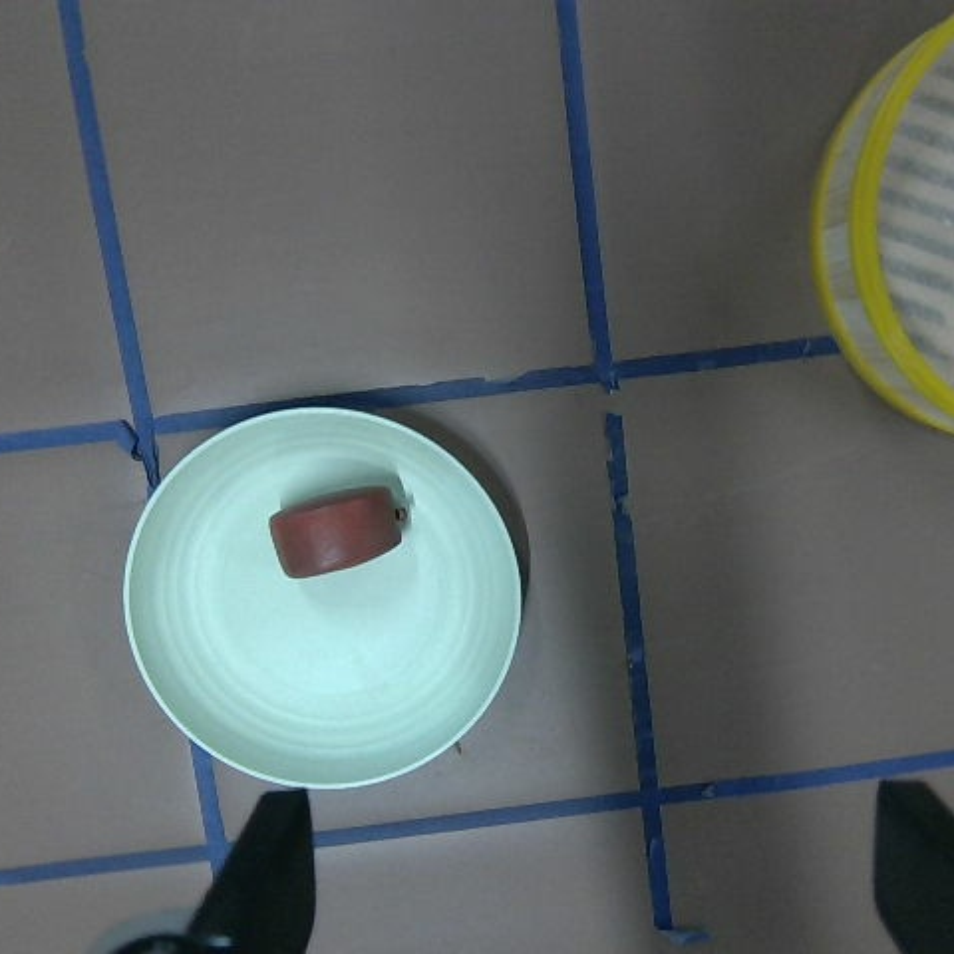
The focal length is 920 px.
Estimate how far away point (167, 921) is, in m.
0.517
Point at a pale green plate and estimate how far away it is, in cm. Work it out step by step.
Pixel: (336, 680)
Edges: (183, 460), (460, 736)
Size in the image = sqrt((460 - 183)**2 + (736 - 460)**2) = 391 px
True size ~ 20.1 cm
Depth = focal length * true size / size in the image = 920 * 20.1 / 391 = 47.3 cm
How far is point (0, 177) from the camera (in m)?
0.460
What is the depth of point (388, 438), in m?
0.470
